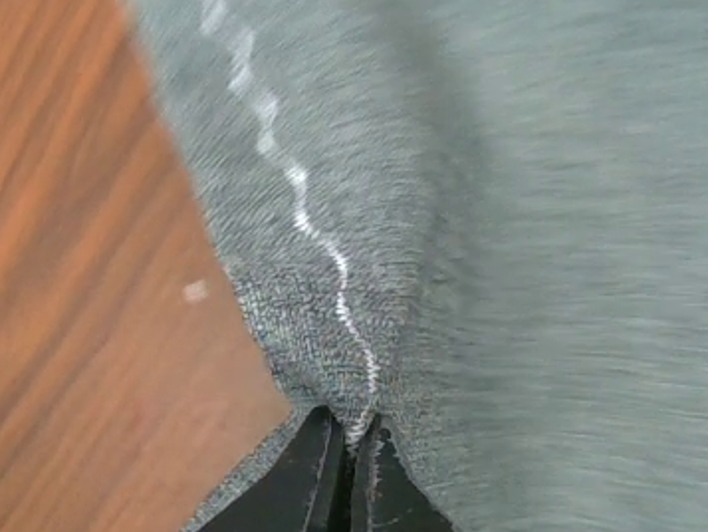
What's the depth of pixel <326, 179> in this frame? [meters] 0.214 meters from the camera.
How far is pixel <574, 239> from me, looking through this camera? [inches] Roughly 8.8 inches.
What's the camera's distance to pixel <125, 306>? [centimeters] 24.6 centimeters, roughly.
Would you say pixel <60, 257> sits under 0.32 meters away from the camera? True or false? True.
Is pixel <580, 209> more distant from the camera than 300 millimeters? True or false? False.
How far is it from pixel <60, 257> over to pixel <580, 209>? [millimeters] Just about 161 millimeters.
